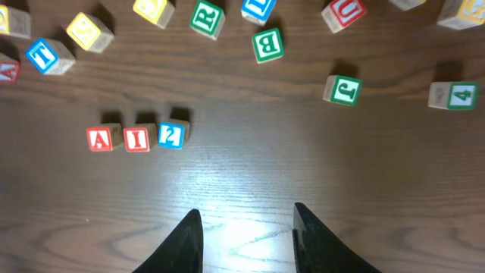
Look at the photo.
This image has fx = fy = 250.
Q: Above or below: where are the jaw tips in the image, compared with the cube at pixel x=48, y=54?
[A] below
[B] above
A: A
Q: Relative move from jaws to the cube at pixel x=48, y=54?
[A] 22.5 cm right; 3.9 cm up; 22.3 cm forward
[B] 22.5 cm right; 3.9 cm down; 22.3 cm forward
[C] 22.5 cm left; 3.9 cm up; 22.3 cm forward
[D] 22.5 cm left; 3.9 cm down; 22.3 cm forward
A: C
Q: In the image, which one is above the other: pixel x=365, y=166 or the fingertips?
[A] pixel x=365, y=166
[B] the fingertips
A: A
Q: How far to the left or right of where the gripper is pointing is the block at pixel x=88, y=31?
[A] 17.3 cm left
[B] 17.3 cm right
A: A
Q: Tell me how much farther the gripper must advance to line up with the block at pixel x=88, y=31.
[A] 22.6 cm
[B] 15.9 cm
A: A
